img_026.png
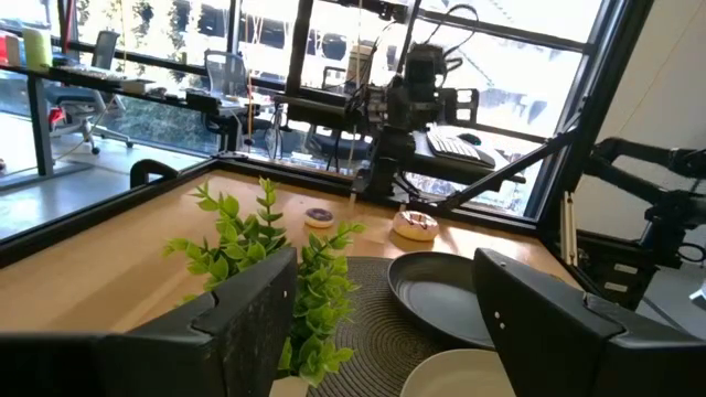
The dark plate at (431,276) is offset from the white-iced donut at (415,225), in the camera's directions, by 0.1 cm right, 6.2 cm down and 12.3 cm back.
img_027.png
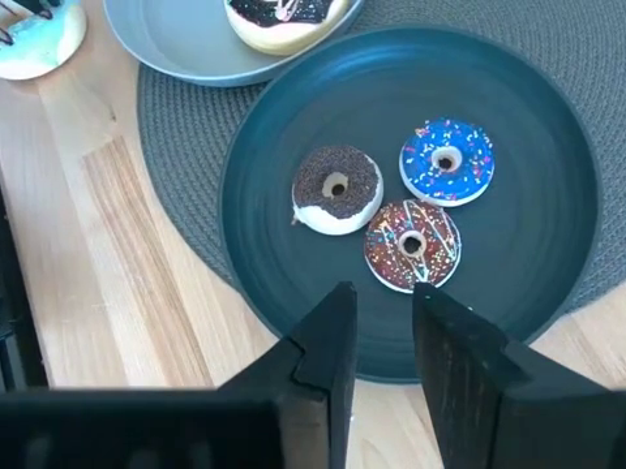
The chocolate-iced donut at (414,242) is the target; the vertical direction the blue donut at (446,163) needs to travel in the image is down.
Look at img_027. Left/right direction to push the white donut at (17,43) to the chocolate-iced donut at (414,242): right.
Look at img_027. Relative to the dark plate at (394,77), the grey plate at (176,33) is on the left in the image.
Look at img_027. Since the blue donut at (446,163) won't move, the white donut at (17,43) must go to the right in the image to meet it.
